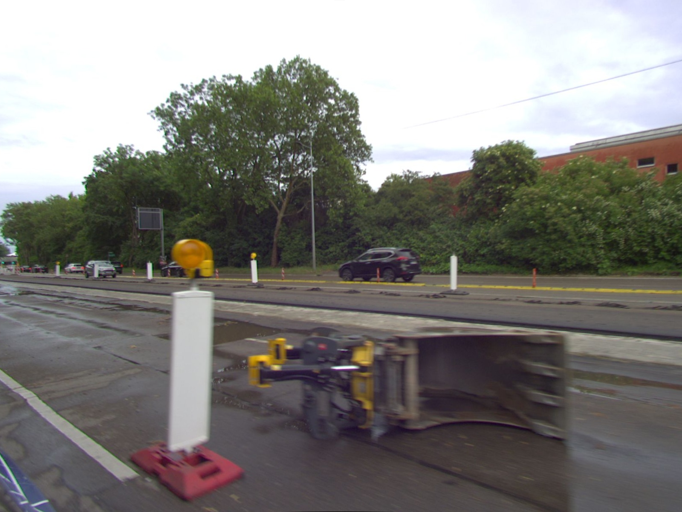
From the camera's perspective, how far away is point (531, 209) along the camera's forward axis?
21770mm

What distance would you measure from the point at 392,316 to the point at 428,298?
298 centimetres

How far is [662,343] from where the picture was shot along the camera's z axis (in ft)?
21.6

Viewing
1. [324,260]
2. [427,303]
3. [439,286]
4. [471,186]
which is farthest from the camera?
[324,260]

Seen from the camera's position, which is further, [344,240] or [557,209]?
[344,240]

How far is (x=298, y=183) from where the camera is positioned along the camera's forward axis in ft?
136

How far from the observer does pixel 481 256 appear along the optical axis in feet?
85.8

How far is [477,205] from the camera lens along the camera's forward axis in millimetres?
27704

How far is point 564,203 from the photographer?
856 inches

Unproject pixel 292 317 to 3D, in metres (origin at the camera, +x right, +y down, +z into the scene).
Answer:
(-1.30, 1.58, 11.37)

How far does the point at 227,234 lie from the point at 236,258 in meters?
2.48

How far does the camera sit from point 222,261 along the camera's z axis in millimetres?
43839

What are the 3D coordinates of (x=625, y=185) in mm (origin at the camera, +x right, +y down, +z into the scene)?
(15100, -3618, 22561)

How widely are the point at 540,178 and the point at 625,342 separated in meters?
18.7

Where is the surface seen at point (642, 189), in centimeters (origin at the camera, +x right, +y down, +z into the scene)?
(1518, -327, 2134)

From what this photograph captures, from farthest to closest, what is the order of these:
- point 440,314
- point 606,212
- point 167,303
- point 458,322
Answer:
1. point 606,212
2. point 167,303
3. point 440,314
4. point 458,322

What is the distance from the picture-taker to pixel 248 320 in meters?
10.7

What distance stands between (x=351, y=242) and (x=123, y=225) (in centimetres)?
4734

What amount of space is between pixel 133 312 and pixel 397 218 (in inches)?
859

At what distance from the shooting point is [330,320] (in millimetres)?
10226

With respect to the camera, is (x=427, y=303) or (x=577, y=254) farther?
(x=577, y=254)

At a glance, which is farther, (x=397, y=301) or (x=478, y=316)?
(x=397, y=301)

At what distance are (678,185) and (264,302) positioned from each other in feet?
64.7
